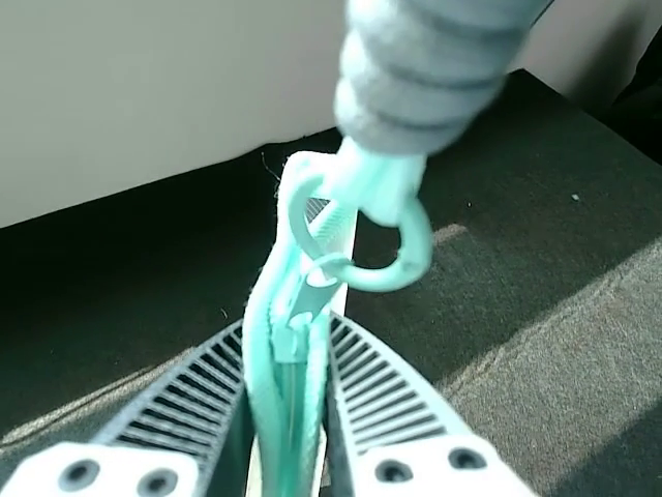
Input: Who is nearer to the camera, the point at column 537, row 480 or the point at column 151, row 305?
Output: point at column 537, row 480
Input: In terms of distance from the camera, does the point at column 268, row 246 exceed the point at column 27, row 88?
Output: Yes
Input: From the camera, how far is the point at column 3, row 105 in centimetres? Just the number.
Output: 30.8
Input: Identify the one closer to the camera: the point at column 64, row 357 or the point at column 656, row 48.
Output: point at column 64, row 357
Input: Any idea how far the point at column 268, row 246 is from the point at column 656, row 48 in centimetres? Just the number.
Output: 69.8
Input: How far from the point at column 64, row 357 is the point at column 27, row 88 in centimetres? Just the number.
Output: 18.3
